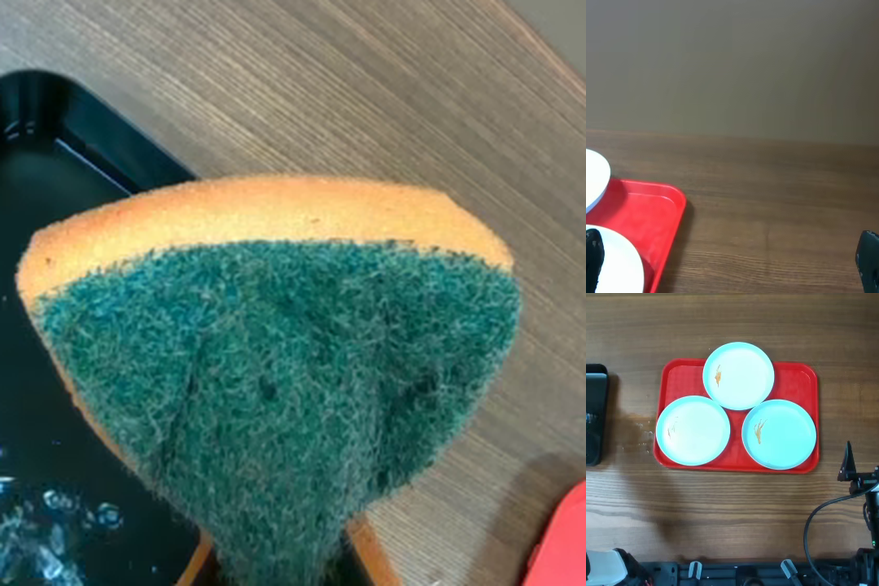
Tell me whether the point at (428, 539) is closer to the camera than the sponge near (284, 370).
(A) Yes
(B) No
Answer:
(B)
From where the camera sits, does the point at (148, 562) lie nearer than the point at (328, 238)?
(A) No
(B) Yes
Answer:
(A)
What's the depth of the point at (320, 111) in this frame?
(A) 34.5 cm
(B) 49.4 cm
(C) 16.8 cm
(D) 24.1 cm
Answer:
(A)
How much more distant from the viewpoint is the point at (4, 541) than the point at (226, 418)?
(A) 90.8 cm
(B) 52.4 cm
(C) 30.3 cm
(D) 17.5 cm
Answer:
(D)
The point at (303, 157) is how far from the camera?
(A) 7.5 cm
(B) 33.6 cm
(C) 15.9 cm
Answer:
(B)
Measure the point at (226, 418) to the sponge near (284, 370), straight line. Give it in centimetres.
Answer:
0.8 cm.
